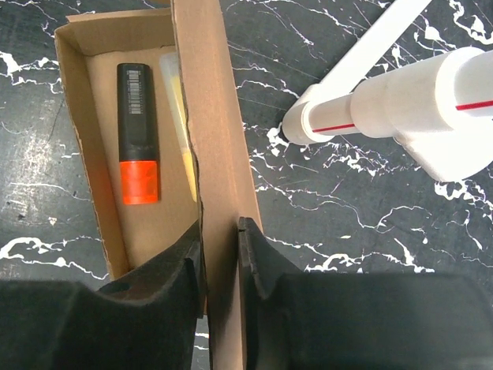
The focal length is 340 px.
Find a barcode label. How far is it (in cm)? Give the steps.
Pixel: (134, 74)
Endpoints: (135, 70), (135, 113)
Size in the image = 113 − 70 = 43 px
Real size ≈ 3.3 cm
Distance from the camera = focal length × real size ÷ size in the image = 340 × 3.3 ÷ 43 = 26.1 cm
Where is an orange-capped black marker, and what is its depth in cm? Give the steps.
Pixel: (138, 139)
Endpoints: (133, 64), (141, 203)
Size in the image = √((141 − 133)² + (203 − 64)²) = 139 px
Real size ≈ 10.3 cm
Distance from the camera = focal length × real size ÷ size in the image = 340 × 10.3 ÷ 139 = 25.2 cm
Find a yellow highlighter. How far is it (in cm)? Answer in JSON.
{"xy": [169, 60], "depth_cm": 26.4}
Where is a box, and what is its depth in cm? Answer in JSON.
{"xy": [101, 40], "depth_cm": 23.7}
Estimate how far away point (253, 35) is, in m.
0.29
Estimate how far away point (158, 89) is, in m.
0.27
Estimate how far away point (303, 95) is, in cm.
28.7
